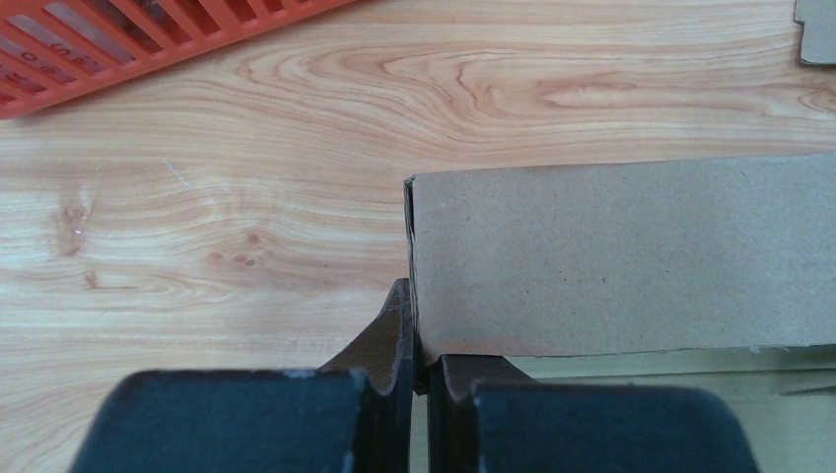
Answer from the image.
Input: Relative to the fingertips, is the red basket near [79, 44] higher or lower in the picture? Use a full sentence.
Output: In the picture, the red basket near [79, 44] appears higher than the fingertips.
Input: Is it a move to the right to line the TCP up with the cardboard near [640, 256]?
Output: yes
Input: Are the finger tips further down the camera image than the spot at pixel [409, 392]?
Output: No.
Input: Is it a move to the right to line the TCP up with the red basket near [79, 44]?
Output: no
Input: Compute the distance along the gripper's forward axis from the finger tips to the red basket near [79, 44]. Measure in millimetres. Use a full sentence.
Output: In the pointing direction, the distance still to close between the jaws and the red basket near [79, 44] is 98 millimetres.
